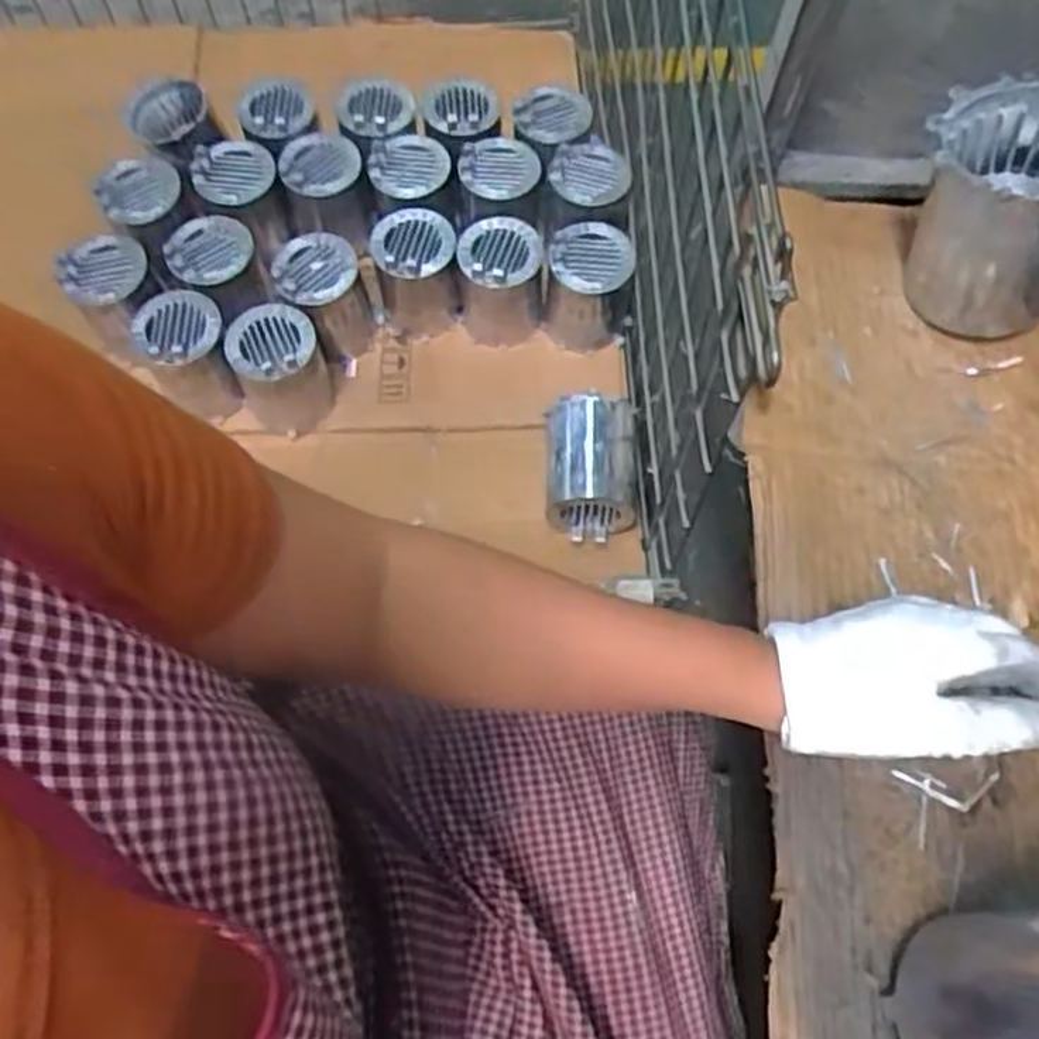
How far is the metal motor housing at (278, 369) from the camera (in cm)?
96.1
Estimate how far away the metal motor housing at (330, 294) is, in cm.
99.9
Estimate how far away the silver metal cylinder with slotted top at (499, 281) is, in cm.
100.3
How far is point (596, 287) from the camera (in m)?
0.957
